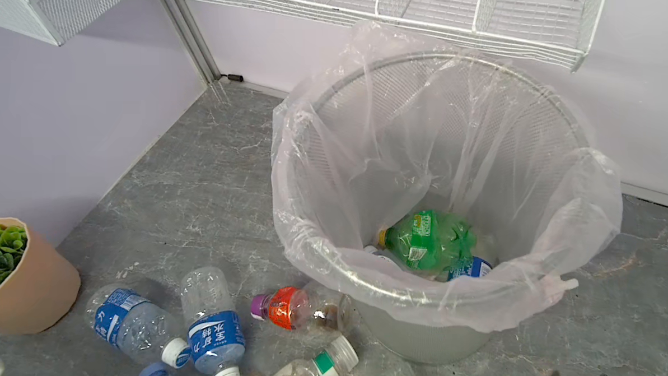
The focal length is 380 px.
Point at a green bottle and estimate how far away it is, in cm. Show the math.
Location: (428, 241)
Opposite edges: (385, 229), (473, 254)
Size in pixels = √((473 − 385)² + (254 − 229)²) = 91 px
Physical size ≈ 12.8 cm
Distance from the camera = focal length × physical size ÷ size in pixels = 380 × 12.8 ÷ 91 = 53.5 cm
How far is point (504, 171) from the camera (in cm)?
44.4
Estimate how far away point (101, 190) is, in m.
0.746
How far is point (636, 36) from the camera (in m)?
0.481
